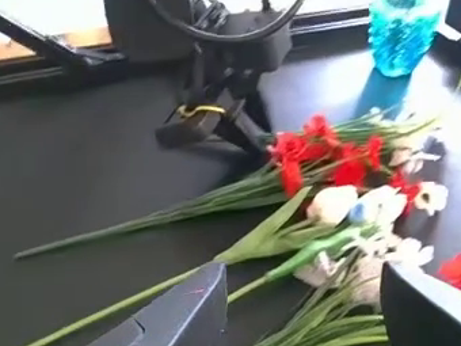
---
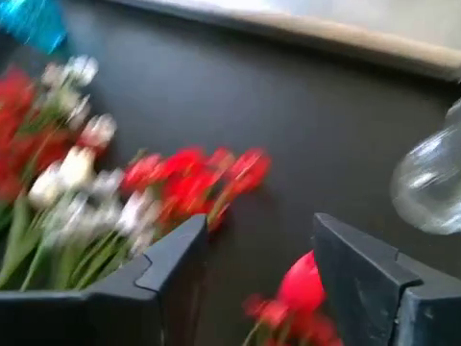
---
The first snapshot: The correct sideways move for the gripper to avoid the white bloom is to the left.
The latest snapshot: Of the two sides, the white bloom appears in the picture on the left.
